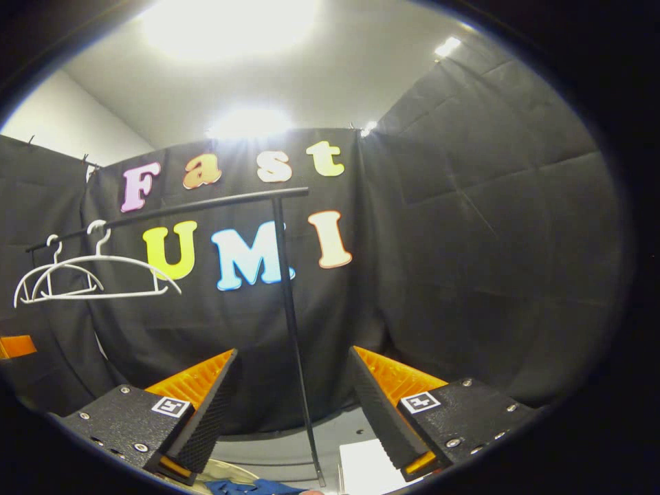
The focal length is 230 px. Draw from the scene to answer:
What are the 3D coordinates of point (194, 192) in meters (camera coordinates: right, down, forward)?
(-0.675, -0.329, 0.931)

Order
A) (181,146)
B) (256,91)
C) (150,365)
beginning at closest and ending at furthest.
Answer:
(150,365) → (181,146) → (256,91)

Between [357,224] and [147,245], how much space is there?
108.3 cm

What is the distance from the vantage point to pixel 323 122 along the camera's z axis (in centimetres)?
261.5

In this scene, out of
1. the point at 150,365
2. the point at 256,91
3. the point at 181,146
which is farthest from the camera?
the point at 256,91

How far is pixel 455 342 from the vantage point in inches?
25.11

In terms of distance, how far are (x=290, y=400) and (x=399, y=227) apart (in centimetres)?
114.8

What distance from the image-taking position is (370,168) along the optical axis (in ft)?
3.773

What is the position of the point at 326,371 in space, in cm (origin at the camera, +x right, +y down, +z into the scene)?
(0.8, 72.5, 97.7)

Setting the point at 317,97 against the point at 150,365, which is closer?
the point at 150,365

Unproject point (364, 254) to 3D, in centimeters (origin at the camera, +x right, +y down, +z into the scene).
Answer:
(17.5, 3.6, 109.7)

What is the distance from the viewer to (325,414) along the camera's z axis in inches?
38.27

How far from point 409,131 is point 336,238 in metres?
0.678

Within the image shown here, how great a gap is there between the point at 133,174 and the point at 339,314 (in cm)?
146.2

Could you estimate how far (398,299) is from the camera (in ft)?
3.222

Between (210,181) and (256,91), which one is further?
(256,91)

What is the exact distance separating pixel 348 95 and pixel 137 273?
9.202ft

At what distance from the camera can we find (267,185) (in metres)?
1.030

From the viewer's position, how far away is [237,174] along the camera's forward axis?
3.293 ft

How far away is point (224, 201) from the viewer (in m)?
0.381

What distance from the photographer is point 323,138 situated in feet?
3.814

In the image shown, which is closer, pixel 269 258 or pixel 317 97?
pixel 269 258

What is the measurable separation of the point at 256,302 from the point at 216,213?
0.508 metres
